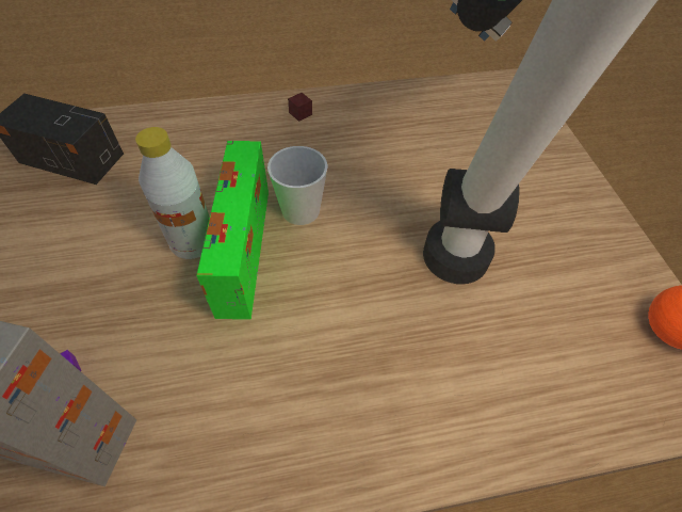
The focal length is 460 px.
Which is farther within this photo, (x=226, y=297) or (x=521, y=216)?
(x=521, y=216)

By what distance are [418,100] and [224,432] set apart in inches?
22.79

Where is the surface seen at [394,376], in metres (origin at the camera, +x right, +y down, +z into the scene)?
(0.057, 0.126, 0.485)

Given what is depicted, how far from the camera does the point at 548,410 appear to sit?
1.535ft

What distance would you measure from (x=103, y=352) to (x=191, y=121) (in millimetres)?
384

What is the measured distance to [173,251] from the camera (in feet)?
1.846

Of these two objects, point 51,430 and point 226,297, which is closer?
point 51,430

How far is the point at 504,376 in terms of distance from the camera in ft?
1.601

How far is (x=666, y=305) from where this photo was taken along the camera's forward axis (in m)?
0.486

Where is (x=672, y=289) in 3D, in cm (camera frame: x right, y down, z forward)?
(35.6, 3.6, 49.5)

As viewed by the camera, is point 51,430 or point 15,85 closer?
point 51,430

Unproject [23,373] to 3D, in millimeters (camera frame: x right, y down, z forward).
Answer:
(-201, 75, 293)

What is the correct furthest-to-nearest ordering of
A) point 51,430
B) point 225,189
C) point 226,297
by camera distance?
1. point 225,189
2. point 226,297
3. point 51,430

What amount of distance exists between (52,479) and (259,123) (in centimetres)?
52.3

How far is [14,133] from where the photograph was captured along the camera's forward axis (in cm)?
59.8

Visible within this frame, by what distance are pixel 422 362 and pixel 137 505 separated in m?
0.301

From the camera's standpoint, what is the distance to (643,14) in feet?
0.765

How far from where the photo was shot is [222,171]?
0.527 meters

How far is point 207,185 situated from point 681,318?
58.2 centimetres

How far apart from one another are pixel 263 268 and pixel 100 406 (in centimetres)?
23.3

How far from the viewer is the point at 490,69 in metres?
1.949

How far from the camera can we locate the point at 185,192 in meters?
0.484

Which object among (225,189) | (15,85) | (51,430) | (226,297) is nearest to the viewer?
(51,430)
